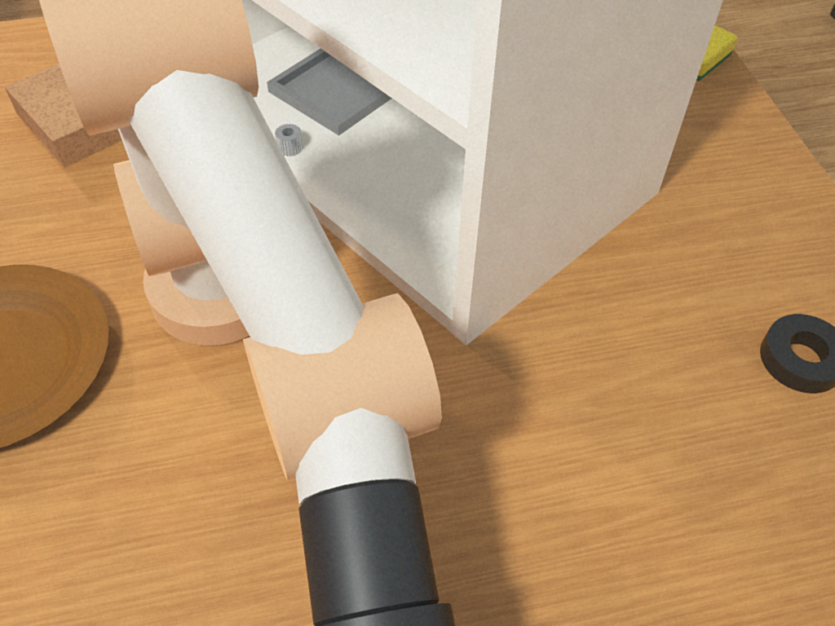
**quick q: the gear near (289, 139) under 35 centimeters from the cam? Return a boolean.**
false

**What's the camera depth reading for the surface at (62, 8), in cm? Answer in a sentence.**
It's 42.6 centimeters away.

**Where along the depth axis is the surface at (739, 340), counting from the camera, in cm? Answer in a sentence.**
It's roughly 73.4 centimeters from the lens.

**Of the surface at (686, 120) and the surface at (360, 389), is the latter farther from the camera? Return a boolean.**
false

